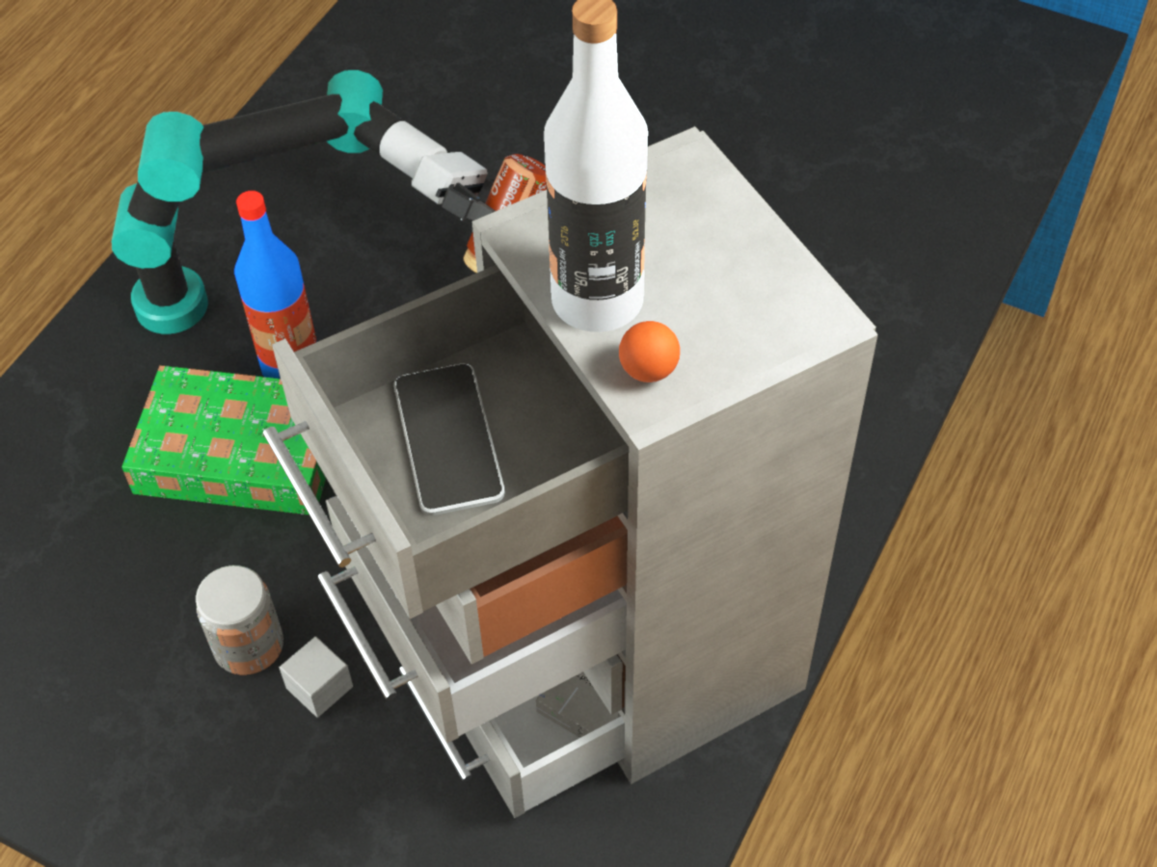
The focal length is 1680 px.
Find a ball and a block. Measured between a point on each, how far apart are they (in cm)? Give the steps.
Ball: pixel (649, 351), depth ≈ 130.1 cm
Block: pixel (316, 676), depth ≈ 182.9 cm
Gap in the image plane ≈ 47.2 cm
Depth gap = 182.9 − 130.1 = 52.8 cm
Total distance = √(gap in the image plane² + depth gap²) = √(47.2² + 52.8²) = 70.8 cm
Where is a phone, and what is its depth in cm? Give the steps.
Position in the image: (448, 439)
Opposite edges: (408, 447), (489, 430)
Size in pixels = √((489 − 408)² + (447 − 430)²) = 83 px
True size ≈ 7.1 cm
Depth = focal length × true size / size in pixels = 1680 × 7.1 / 83 = 143.7 cm
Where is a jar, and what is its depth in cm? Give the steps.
Position in the image: (239, 619)
Opposite edges: (205, 631), (273, 608)
Size in pixels = √((273 − 205)² + (631 − 608)²) = 72 px
True size ≈ 7.6 cm
Depth = focal length × true size / size in pixels = 1680 × 7.6 / 72 = 177.3 cm
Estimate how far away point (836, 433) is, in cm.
145.2
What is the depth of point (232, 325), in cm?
218.8
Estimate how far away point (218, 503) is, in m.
2.023
